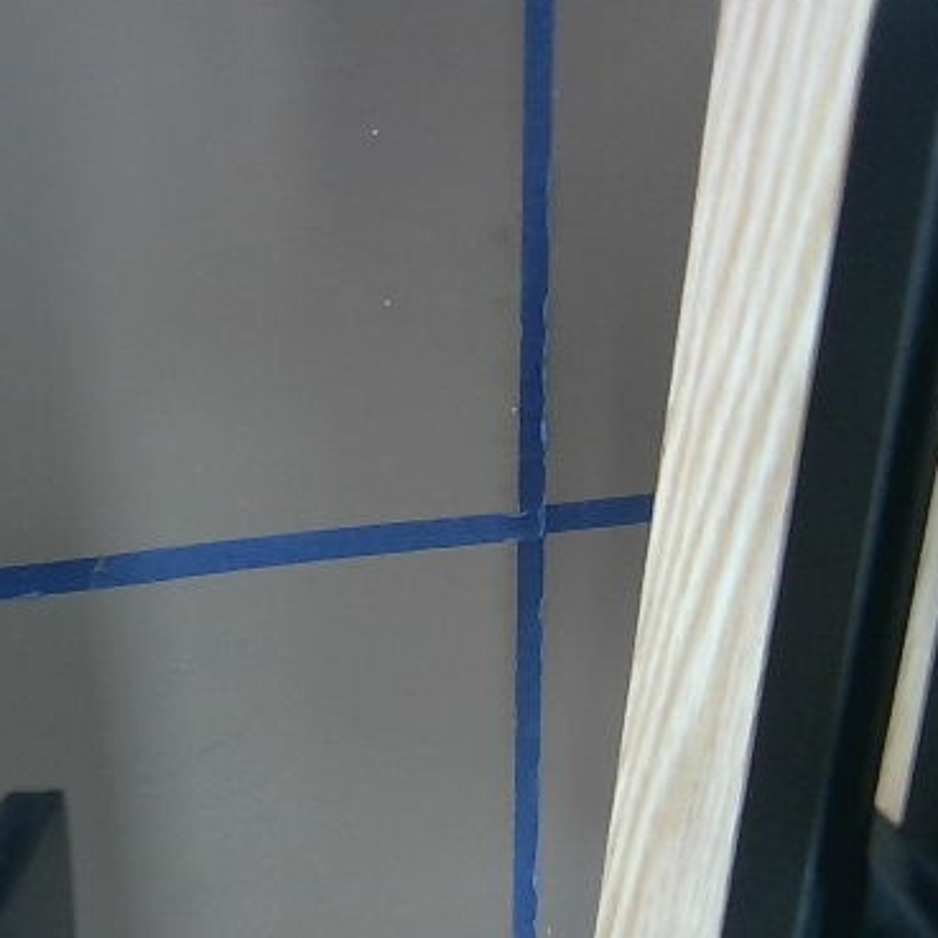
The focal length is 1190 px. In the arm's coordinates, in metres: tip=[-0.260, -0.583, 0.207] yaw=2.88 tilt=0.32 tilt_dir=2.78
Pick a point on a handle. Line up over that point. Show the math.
Handle: pixel (880, 533)
Going straight down, the gripper lands at: (174, 506)
Offset right in the image ≈ 0.031 m
Offset up in the image ≈ 0.046 m, after correcting for the viewing angle (in raw pixels, the point is below the landing spot)
Image right, in the arm's axes = (cos(yaw), sin(yaw)) = (cos(2.88), sin(2.88)) = (-0.966, 0.259)
Image up, in the arm's axes = (-sin(yaw), cos(yaw)) = (-0.259, -0.966)
Move = offset right × image right + offset up × image up = 0.031 × (-0.966, 0.259) + 0.046 × (-0.259, -0.966) = (-0.042, -0.036) m
New position = tip + move = (-0.260, -0.583) + (-0.042, -0.036) = (-0.302, -0.619) m
Length of the move = √((-0.042)² + (-0.036)²) = 0.055 m
Lined up before the move (within 0.02 m)? 0.055 ≥ 0.02, so no
